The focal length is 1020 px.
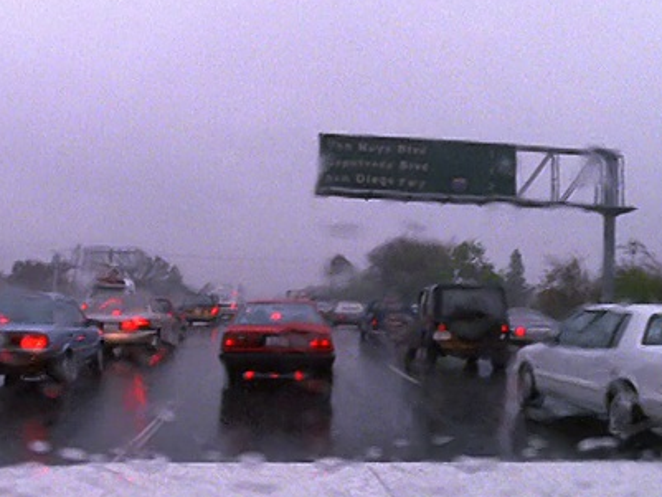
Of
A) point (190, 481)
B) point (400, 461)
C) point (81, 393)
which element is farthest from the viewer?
point (81, 393)

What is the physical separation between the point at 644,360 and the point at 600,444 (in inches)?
30.1

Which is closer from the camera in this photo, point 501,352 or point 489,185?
point 489,185

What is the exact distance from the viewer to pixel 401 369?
1031cm

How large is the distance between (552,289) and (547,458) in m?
1.28

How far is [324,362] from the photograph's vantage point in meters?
10.6

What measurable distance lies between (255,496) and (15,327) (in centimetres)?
250

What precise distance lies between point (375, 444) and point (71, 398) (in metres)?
2.63

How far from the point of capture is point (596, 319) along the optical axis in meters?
8.42

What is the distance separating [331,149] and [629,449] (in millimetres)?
3258

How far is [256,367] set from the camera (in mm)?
10804

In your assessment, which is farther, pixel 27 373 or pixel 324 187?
pixel 27 373

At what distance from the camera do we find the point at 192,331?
32.2 feet

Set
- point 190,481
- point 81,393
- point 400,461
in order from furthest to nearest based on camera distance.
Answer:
point 81,393, point 400,461, point 190,481

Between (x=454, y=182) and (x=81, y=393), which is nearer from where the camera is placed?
(x=454, y=182)

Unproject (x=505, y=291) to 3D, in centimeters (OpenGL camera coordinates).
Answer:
(133, -33, -771)

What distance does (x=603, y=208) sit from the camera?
7169mm

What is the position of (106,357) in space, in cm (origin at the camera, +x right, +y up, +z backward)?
(-209, -101, -950)

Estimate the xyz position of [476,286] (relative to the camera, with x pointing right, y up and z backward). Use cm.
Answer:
(111, -29, -774)

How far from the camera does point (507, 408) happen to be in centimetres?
1027

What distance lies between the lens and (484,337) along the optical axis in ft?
30.2

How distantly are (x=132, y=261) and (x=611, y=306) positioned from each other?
3.80 metres

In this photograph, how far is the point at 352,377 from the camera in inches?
422
